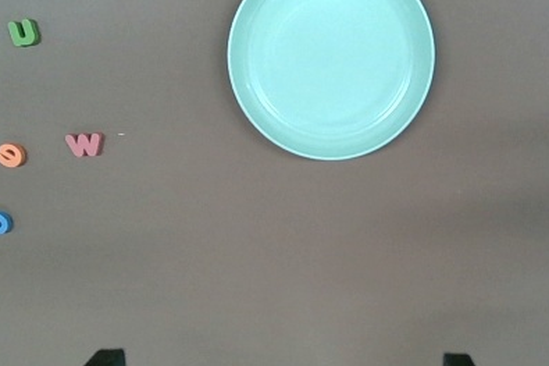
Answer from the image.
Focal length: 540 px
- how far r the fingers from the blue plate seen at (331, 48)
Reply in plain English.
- It's 412 mm.
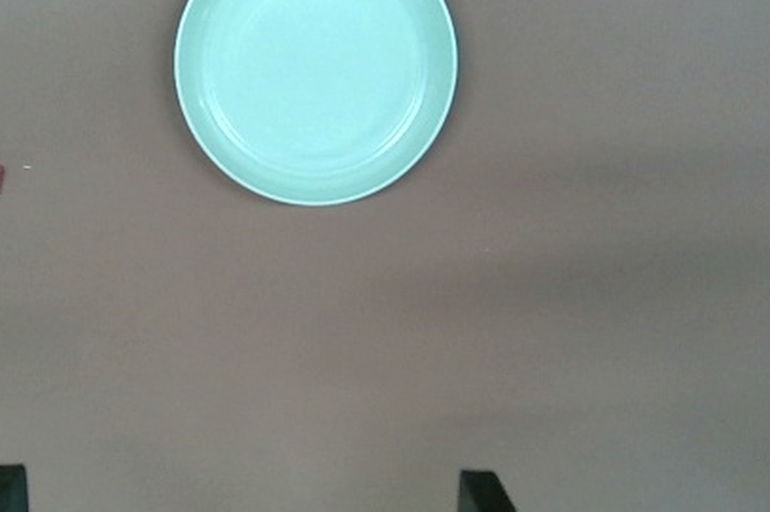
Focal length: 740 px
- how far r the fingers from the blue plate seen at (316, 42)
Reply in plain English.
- It's 414 mm.
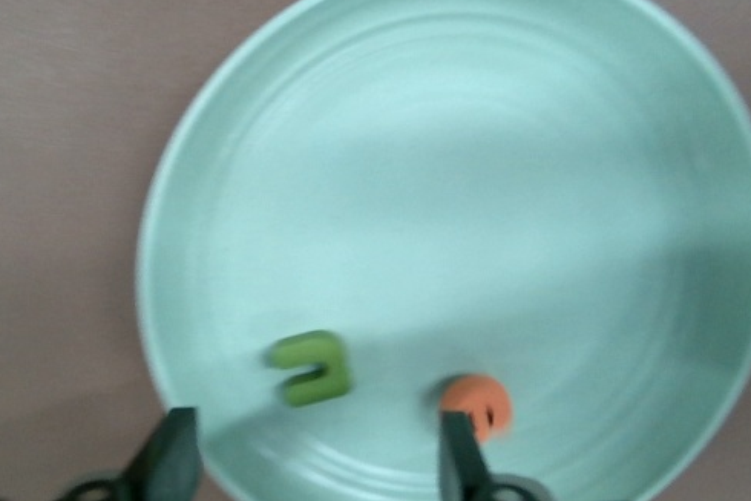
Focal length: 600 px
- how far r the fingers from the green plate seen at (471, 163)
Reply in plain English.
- It's 99 mm.
